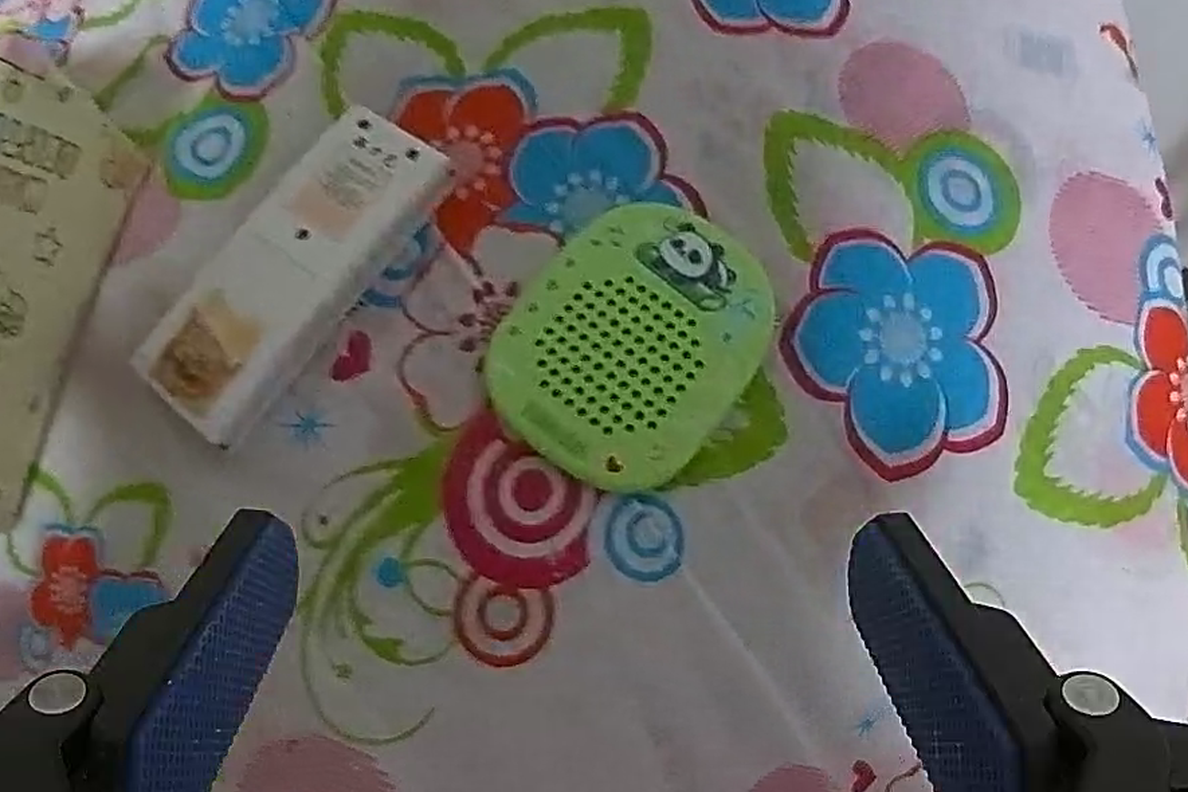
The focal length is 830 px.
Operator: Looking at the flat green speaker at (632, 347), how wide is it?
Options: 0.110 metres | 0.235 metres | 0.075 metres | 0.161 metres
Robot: 0.075 metres
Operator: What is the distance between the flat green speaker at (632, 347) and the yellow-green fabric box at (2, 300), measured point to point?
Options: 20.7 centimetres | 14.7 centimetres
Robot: 20.7 centimetres
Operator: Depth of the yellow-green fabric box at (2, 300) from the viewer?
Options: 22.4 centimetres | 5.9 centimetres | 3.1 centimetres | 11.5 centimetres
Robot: 22.4 centimetres
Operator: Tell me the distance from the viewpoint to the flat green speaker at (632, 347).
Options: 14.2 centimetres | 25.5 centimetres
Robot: 25.5 centimetres
